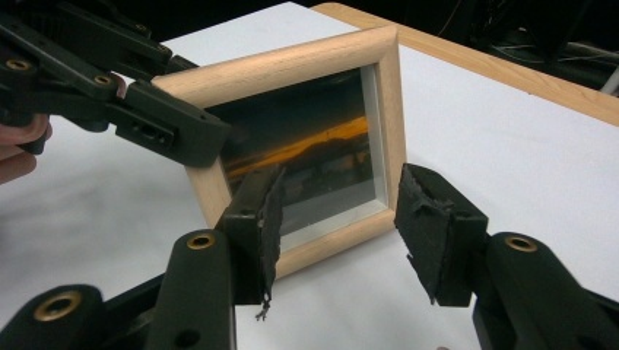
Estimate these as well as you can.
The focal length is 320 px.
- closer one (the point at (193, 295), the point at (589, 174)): The point at (193, 295).
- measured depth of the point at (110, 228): 23 centimeters.
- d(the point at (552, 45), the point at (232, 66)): 171 centimeters.
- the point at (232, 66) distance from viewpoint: 14 centimeters.
